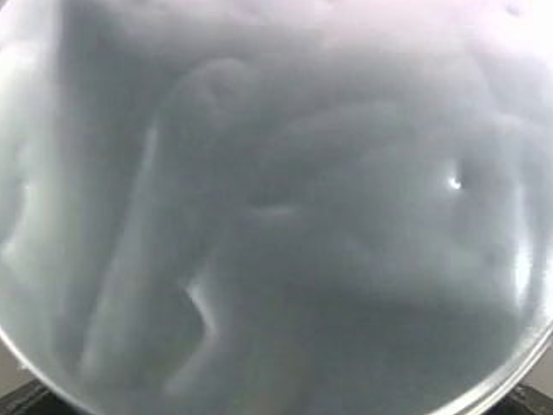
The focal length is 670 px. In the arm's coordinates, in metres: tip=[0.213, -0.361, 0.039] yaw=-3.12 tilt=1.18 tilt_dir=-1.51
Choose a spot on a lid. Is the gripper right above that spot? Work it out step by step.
Lid: at (281, 162)
Going straight down, the gripper lands at: (273, 384)
Error right in the image ≈ 0.010 m
Error up in the image ≈ 0.012 m
Image right, in the arm's axes = (cos(yaw), sin(yaw)) = (cos(-3.12), sin(-3.12)) = (-1.000, -0.022)
Image up, in the arm's axes = (-sin(yaw), cos(yaw)) = (0.022, -1.000)
Move = error right · image right + error up · image up = 0.010 · (-1.000, -0.022) + 0.012 · (0.022, -1.000) = (-0.010, -0.012) m
New position = tip + move = (0.213, -0.361) + (-0.010, -0.012) = (0.203, -0.373) m
Length of the move = √((-0.010)² + (-0.012)²) = 0.016 m
Lined up (within 0.02 m)? 0.016 < 0.02, so yes
